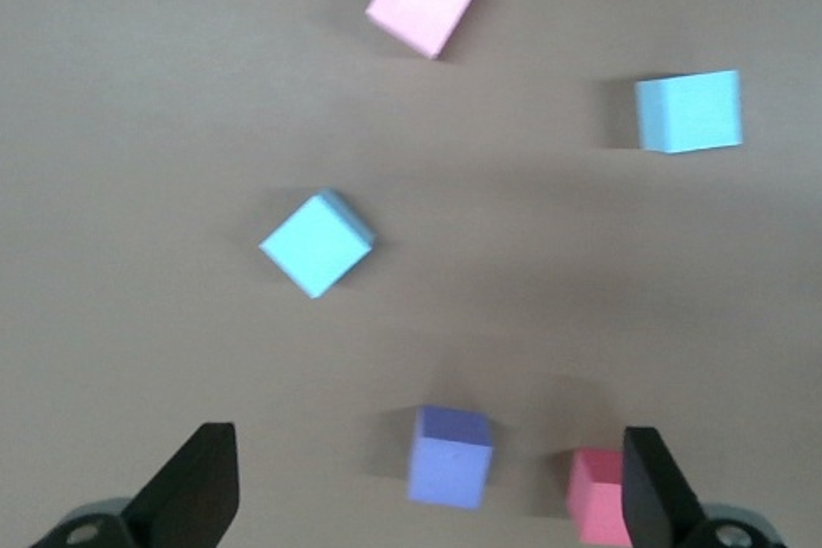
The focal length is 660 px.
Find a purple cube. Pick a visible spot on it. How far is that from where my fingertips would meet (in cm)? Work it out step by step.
Where the fingertips would meet: pixel (429, 464), depth ≈ 16.4 cm
Purple cube: pixel (450, 454), depth ≈ 55.4 cm
Ahead = object depth − fingertip depth = 55.4 − 16.4 = 39.0 cm
Right of the fingertips ≈ -0.6 cm
Down from the fingertips ≈ 13.9 cm
Straight-line distance = √(ahead² + right² + down²) = √(39.0² + (-0.6)² + 13.9²) = 41.4 cm
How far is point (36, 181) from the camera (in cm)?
54.9
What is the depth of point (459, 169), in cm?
57.5
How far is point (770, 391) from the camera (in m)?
0.63
